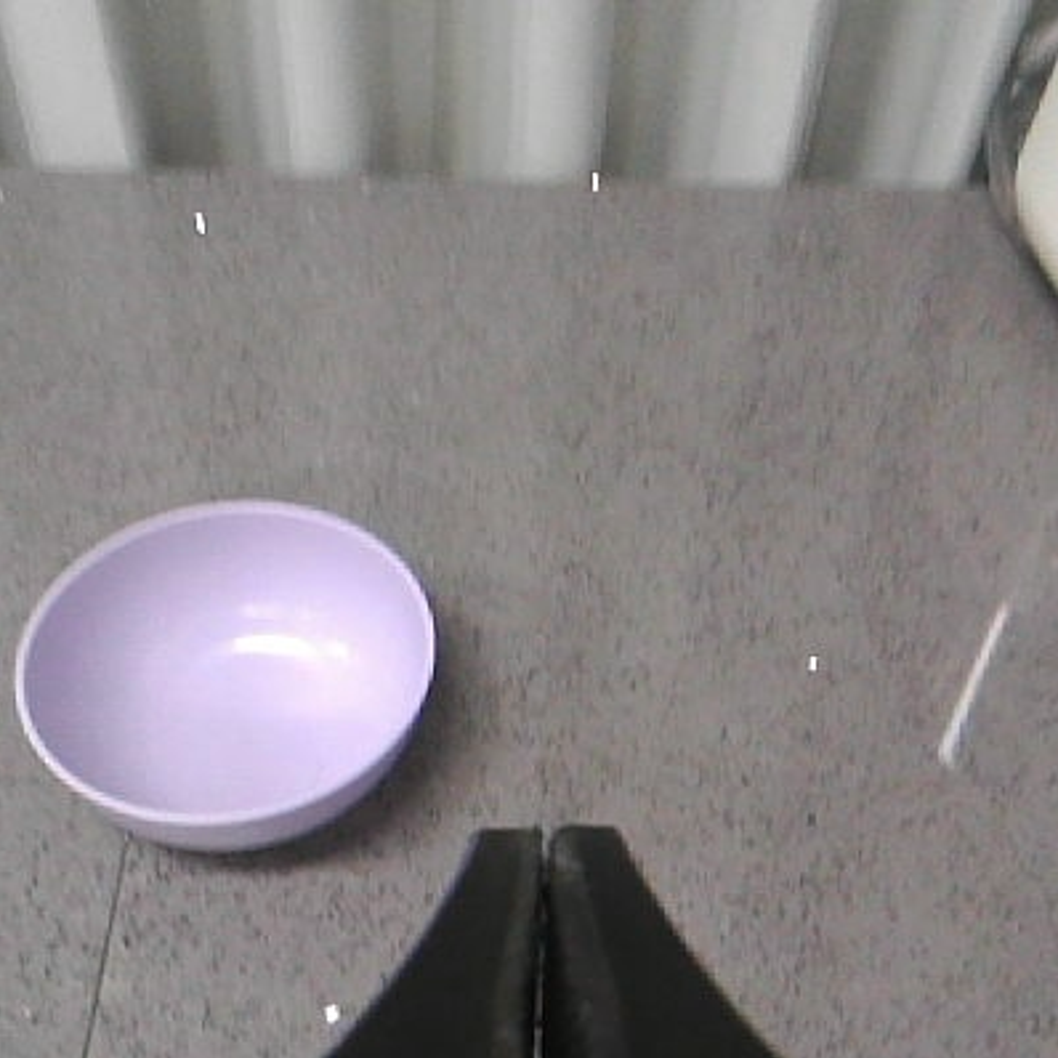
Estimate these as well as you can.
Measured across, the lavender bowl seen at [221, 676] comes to 13.1 cm.
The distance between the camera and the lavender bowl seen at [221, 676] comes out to 48.1 cm.
